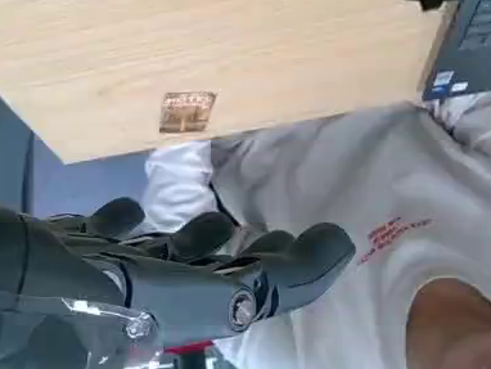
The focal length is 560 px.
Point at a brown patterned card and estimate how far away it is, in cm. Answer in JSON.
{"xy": [187, 106], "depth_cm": 58.4}
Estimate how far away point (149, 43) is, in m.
0.482
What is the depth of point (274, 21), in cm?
47.7
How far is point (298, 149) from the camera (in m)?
0.790
